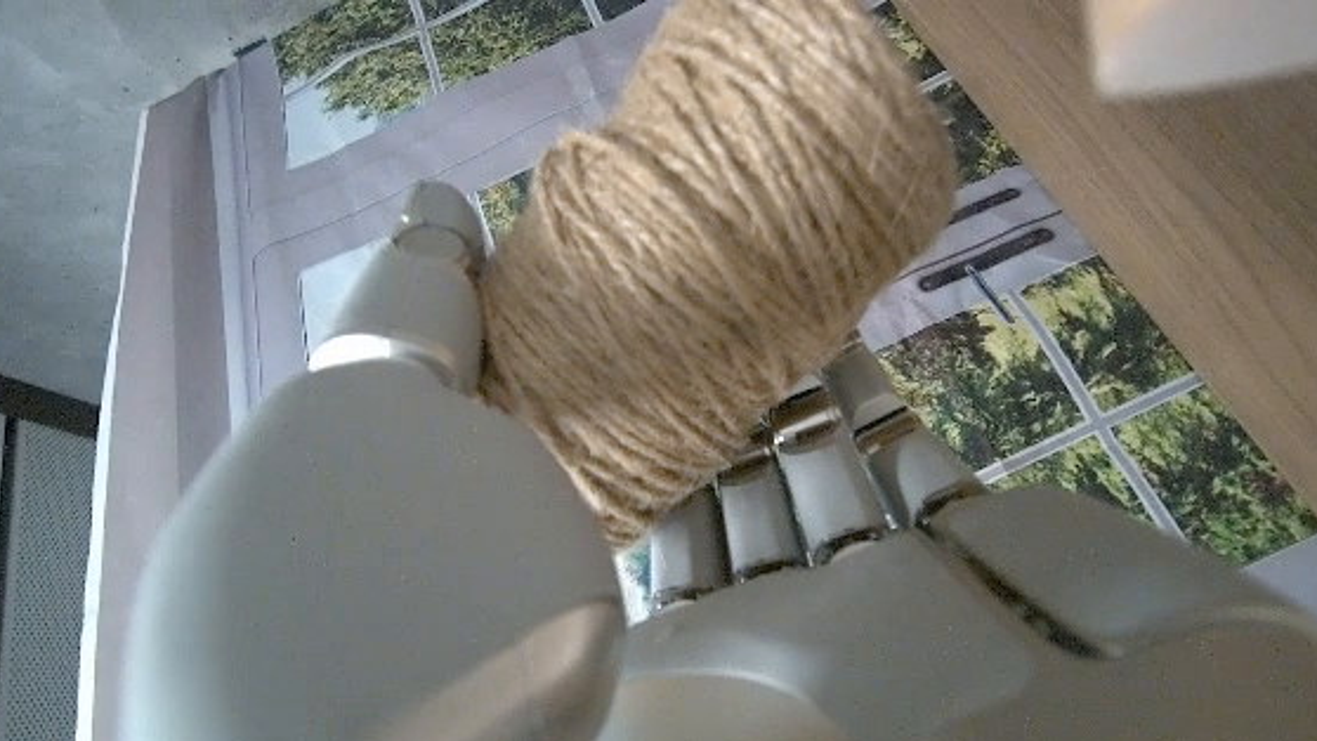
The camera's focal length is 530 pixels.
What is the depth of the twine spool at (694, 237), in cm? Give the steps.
Real span ≈ 5.8 cm
Edges: (575, 132), (828, 356)
Span in the image = √((828 - 575)² + (356 - 132)²) = 338 px
Depth = focal length × real span / span in the image = 530 × 5.8 / 338 = 9.1 cm
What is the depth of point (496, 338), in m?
0.09
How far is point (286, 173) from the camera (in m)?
0.62
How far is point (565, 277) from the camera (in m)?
0.09
